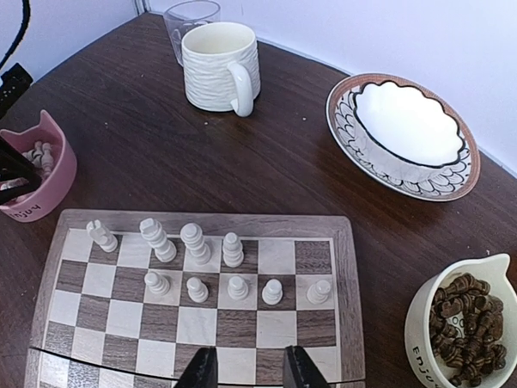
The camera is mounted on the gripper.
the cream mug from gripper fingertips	11.7 inches
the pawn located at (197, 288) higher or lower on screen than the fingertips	higher
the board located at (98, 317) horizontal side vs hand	left
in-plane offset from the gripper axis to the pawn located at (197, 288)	1.5 inches left, then 2.2 inches down
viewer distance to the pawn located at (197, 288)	8.3 inches
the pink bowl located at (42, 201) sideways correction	9.1 inches left
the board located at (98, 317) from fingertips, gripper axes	4.9 inches left, then 3.3 inches down, then 3.6 inches forward
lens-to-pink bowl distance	10.7 inches
